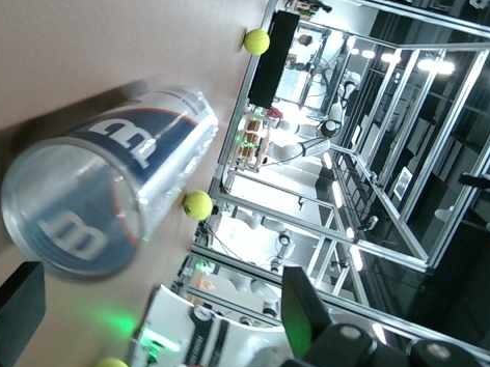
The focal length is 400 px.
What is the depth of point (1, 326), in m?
0.12
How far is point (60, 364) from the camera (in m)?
0.39
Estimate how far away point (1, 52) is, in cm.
16.7
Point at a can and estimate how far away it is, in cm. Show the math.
Pixel: (109, 185)
Opposite edges: (88, 124), (141, 238)
Size in pixels = √((141 - 88)² + (238 - 124)²) = 126 px
True size ≈ 6.9 cm
Distance from the camera = focal length · true size / size in pixels = 400 · 6.9 / 126 = 21.9 cm
